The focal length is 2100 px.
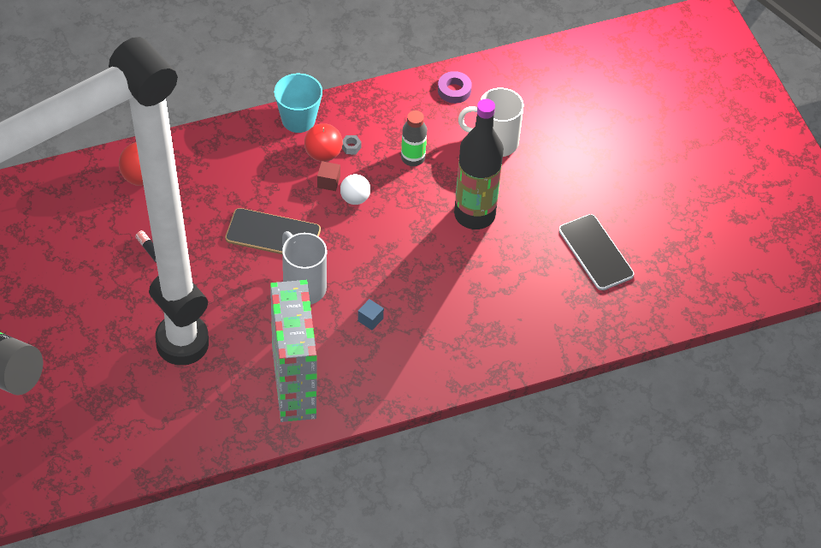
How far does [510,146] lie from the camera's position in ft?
12.711

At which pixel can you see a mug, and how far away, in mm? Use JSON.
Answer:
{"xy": [305, 262], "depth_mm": 3698}

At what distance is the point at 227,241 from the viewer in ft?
12.297

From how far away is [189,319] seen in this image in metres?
3.500

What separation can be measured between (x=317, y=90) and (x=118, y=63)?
91.4 cm

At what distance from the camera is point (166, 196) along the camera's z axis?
322.7 cm

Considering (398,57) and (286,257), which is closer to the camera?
(286,257)

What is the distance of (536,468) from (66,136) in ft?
4.441

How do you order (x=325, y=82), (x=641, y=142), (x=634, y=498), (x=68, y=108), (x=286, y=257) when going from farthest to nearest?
(x=325, y=82) > (x=634, y=498) > (x=641, y=142) > (x=286, y=257) > (x=68, y=108)

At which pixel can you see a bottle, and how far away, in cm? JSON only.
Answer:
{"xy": [479, 171], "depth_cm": 365.2}

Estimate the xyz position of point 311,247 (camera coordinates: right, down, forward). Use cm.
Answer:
(-17.2, -4.6, 366.0)

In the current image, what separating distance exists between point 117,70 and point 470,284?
3.093 ft

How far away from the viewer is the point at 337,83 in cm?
493.0

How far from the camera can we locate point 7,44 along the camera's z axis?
16.278 ft

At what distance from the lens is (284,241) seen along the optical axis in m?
3.682

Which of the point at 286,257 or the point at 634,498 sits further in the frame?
the point at 634,498

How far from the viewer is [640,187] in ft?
12.660

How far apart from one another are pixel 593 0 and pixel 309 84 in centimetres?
141.7

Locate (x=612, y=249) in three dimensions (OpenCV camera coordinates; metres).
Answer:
(0.363, -0.044, 3.764)
